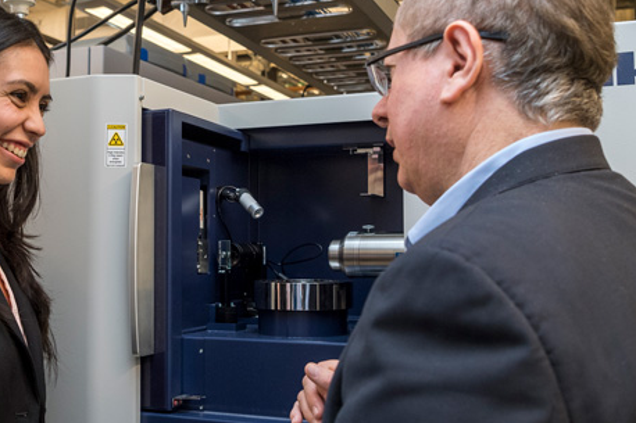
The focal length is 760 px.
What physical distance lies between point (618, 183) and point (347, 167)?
1000 mm

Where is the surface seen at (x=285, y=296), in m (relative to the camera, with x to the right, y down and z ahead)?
(-0.06, 0.15, 1.34)

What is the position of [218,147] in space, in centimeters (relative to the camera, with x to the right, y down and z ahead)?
(-20, -13, 155)

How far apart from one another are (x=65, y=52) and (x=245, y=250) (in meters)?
0.60

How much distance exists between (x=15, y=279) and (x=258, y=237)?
0.65 m

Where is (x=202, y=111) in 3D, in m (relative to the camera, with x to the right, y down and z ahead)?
(-0.23, -0.20, 1.47)

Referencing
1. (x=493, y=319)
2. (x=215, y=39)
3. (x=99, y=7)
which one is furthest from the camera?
(x=215, y=39)

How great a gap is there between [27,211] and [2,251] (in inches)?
3.2

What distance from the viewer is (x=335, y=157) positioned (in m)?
1.66

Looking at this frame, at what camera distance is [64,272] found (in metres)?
1.26

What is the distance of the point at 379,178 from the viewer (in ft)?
5.14

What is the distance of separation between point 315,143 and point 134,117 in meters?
0.39

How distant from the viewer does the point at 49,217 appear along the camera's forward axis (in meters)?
1.28

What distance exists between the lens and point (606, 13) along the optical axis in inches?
28.7

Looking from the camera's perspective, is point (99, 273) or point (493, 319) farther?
point (99, 273)

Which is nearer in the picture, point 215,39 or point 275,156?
point 275,156

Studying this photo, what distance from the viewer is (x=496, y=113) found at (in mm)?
684

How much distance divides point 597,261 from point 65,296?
37.3 inches

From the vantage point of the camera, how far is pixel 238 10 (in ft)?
5.83

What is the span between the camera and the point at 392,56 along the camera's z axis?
2.53ft

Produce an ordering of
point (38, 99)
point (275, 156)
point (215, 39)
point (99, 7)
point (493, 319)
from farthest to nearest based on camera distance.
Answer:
point (215, 39) > point (99, 7) > point (275, 156) > point (38, 99) > point (493, 319)

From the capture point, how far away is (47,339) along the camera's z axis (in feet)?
3.82

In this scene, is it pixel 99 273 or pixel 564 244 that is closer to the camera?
pixel 564 244
